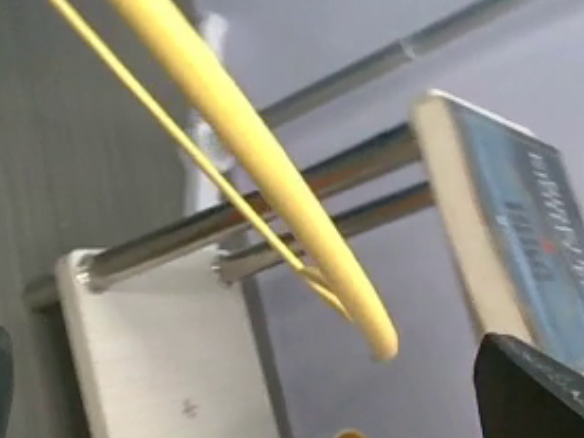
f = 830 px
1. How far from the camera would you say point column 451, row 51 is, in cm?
I'd say 80.6 cm.
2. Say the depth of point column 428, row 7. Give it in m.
I'd estimate 0.826 m.
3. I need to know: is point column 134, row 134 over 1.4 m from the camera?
Nope
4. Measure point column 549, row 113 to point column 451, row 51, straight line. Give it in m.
It's about 0.115 m.
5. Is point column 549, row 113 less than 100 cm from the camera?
Yep
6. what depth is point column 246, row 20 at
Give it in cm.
It's about 94.7 cm away.
